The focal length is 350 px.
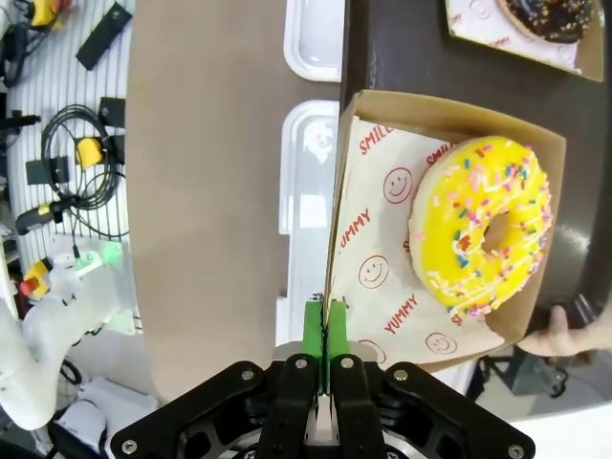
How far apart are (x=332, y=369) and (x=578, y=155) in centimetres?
27.8

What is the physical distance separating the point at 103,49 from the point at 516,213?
760 mm

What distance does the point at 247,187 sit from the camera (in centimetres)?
48.2

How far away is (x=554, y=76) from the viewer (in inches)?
8.28

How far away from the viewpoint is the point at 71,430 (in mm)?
1349

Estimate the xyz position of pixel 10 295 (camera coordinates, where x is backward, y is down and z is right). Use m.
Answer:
(-0.708, 0.164, -0.829)

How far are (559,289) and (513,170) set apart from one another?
8.29 inches

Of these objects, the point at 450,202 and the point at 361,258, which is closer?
the point at 450,202

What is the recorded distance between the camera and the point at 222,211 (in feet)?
1.624

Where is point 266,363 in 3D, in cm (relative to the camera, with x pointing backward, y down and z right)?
(-56.5, 21.8, -6.9)

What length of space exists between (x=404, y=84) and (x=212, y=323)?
0.471 meters

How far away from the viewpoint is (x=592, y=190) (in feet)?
0.763

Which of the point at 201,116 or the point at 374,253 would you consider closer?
the point at 374,253

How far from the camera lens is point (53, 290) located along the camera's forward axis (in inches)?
22.33

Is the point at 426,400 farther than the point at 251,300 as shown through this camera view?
No

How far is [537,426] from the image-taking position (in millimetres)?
599

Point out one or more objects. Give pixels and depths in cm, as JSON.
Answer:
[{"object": "tray", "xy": [401, 47], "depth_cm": 22.3}]

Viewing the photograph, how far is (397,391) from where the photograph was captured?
0.303ft
